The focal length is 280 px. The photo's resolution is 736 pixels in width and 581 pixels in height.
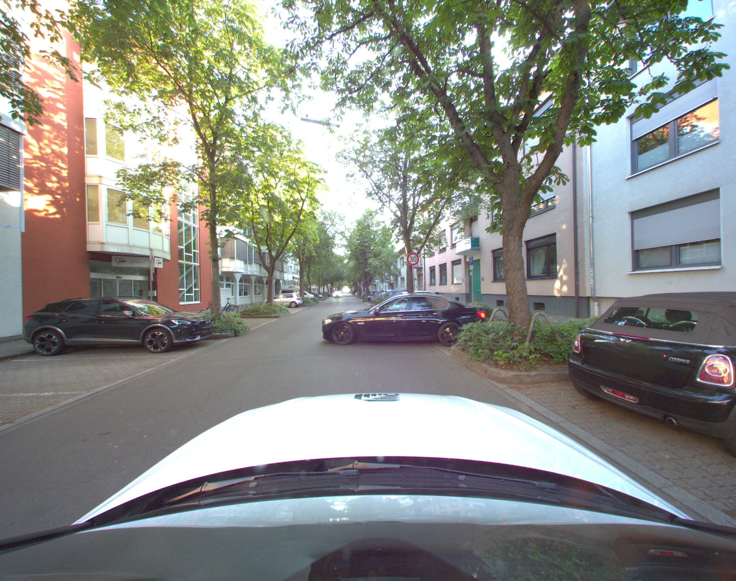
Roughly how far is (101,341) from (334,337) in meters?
6.27

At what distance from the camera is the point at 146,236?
13466 millimetres

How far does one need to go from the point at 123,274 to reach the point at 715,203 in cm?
2461

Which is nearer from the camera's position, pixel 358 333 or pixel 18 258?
pixel 358 333

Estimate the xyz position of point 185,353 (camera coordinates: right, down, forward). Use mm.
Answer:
(-5178, 1749, 7611)

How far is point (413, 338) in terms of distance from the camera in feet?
25.0

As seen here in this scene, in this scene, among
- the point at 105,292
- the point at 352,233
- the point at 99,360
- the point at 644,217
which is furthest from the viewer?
the point at 352,233

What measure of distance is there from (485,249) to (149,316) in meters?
17.1

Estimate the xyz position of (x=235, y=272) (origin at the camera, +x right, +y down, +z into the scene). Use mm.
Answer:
(-12791, -1492, 25617)

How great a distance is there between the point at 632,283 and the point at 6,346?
19.0m

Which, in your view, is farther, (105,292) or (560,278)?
(105,292)

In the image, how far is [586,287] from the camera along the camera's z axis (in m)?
10.4

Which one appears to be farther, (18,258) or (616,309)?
(18,258)

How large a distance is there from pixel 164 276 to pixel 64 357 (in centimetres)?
1096

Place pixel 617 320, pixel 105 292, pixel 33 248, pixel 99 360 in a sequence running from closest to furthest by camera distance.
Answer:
pixel 617 320, pixel 99 360, pixel 33 248, pixel 105 292

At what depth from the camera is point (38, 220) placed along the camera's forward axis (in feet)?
32.7

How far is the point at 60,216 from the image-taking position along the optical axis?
35.2ft

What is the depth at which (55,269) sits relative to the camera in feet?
34.4

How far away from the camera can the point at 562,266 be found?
11.5m

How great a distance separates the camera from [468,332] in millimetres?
5800

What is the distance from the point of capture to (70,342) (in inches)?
292

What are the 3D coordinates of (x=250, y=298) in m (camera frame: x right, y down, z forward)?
(-14.12, 1.07, 31.78)

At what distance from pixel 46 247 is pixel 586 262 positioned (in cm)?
2013
